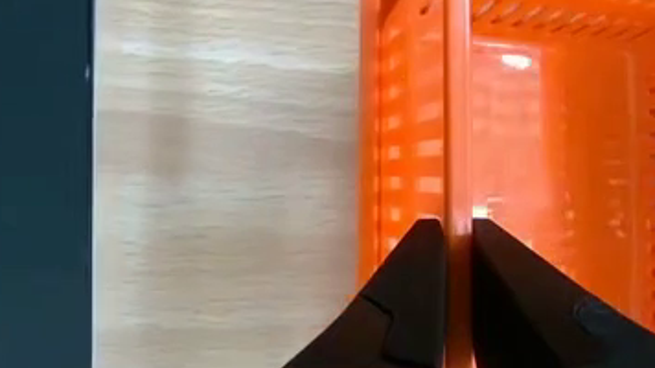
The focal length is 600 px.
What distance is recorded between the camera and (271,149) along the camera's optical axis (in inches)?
8.12

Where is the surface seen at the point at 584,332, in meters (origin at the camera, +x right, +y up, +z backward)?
(0.028, -0.016, -0.063)

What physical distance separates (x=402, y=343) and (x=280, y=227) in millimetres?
146

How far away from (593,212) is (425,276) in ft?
0.385

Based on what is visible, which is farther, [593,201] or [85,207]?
[85,207]

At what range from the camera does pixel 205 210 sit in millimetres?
206

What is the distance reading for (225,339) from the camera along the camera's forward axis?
20.8 cm

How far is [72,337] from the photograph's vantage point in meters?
0.247

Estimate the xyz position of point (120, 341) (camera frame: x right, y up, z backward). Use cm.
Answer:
(-6.6, -5.1, -20.6)

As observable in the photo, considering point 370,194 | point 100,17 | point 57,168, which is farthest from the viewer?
point 57,168

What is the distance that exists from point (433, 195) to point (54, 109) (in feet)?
0.602

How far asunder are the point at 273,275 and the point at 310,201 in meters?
0.028

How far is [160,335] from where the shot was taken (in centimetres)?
20.7

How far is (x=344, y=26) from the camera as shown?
20.5cm

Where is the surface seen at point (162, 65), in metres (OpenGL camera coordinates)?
(-0.053, 0.039, -0.204)

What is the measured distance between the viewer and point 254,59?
0.673 feet

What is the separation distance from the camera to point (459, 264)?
9.4cm

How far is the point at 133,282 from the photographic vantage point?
206mm

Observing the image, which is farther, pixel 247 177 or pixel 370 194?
pixel 247 177

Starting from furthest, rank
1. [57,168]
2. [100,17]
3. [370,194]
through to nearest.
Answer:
1. [57,168]
2. [100,17]
3. [370,194]

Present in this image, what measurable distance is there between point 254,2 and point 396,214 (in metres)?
0.101

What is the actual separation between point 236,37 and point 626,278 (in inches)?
5.86
